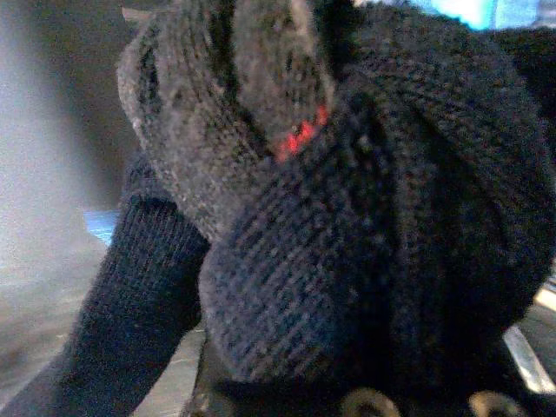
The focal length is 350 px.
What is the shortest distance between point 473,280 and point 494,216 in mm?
11

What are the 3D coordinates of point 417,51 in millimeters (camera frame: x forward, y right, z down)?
(55, 22, -24)

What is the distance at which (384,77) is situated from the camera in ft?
0.184

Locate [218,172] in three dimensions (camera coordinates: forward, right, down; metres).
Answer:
(0.057, -0.010, -0.005)

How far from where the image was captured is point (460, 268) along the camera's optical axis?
5.5cm

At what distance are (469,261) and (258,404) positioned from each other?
0.137ft

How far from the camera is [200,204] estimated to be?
0.199 ft

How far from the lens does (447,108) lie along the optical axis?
54 millimetres

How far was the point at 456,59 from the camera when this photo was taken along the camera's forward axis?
0.177ft

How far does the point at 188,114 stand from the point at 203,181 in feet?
0.037

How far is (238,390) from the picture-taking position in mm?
60

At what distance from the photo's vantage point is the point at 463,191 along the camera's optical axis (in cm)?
5.5

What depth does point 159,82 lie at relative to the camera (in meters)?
0.060

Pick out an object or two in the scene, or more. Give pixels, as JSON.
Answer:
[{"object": "dark knitted garment", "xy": [347, 218]}]
